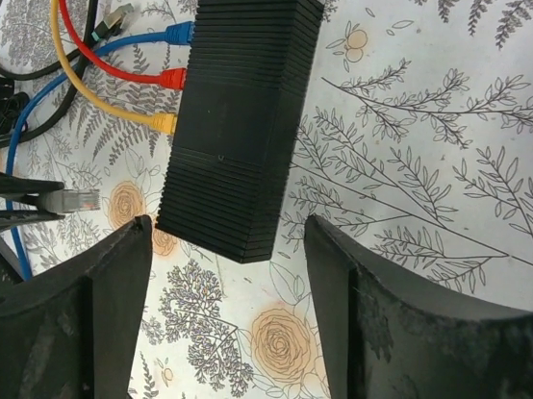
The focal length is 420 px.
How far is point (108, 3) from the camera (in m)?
0.331
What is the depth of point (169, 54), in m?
0.286
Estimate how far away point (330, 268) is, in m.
0.111
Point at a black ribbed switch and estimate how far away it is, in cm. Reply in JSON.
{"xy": [258, 23], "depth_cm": 21.1}
